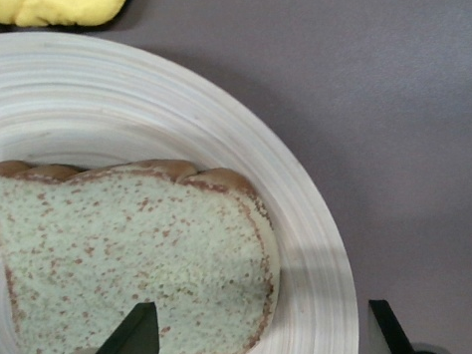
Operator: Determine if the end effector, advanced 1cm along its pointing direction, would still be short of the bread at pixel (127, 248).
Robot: yes
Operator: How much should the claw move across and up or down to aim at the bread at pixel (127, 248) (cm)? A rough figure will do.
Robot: left: 7cm, up: 2cm
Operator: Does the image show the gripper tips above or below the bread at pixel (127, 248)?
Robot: below
